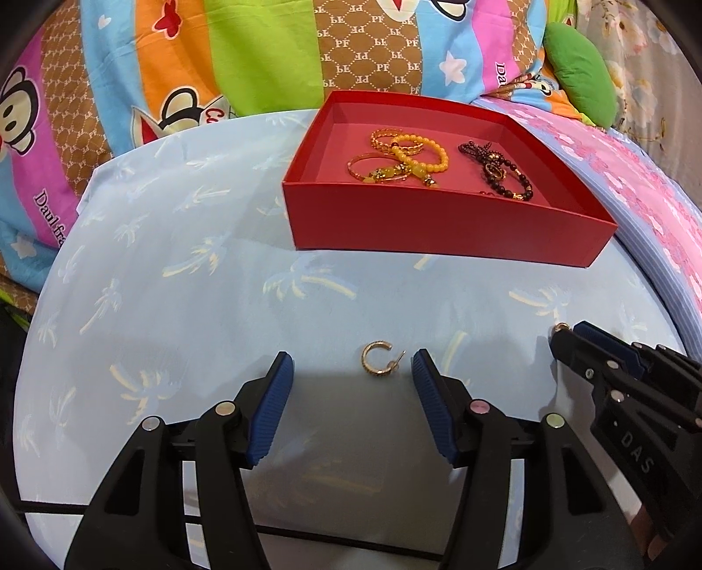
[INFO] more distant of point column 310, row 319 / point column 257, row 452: point column 310, row 319
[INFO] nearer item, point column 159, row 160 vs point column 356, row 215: point column 356, row 215
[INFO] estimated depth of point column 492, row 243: 0.16 meters
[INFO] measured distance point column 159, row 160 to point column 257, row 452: 0.38 meters
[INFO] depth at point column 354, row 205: 0.14 meters
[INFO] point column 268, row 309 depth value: 0.15 meters
